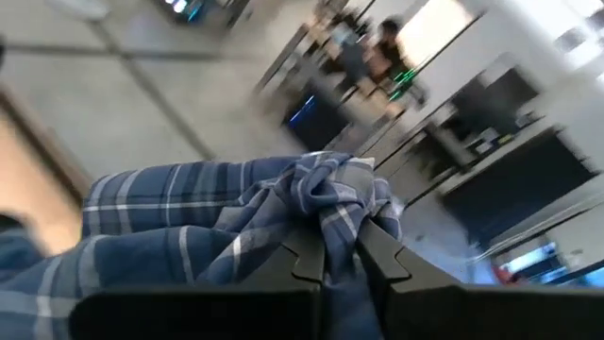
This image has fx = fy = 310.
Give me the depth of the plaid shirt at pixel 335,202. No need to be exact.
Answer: 0.09 meters
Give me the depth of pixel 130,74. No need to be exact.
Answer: 1.94 meters
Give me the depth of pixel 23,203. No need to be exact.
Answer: 0.46 meters
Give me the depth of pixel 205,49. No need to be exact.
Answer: 2.74 meters
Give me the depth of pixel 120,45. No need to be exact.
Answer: 2.04 meters
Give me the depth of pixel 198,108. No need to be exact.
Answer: 2.18 meters
